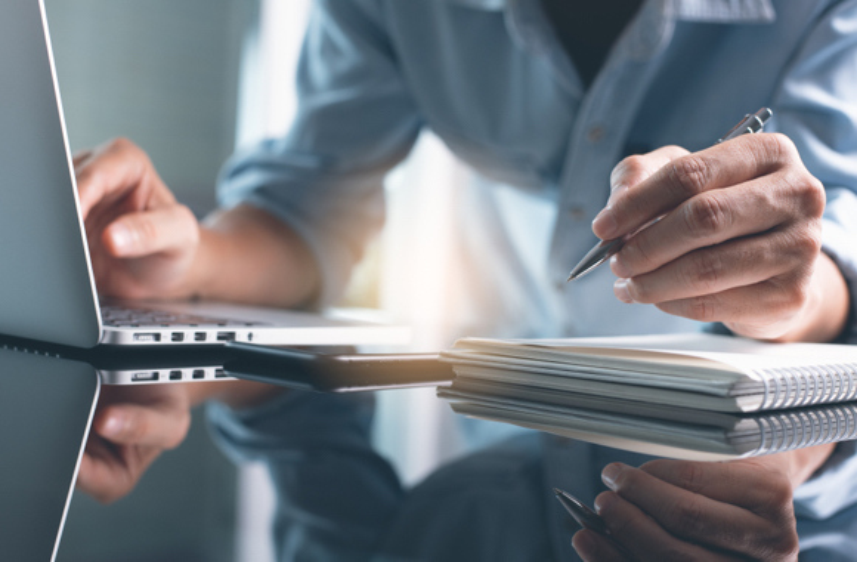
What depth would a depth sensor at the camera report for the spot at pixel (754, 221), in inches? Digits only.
21.1

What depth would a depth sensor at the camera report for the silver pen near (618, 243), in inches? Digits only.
21.3

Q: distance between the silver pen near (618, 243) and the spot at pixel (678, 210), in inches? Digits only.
1.4

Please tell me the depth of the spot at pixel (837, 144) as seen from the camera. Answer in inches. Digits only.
29.5

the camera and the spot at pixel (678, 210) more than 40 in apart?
No

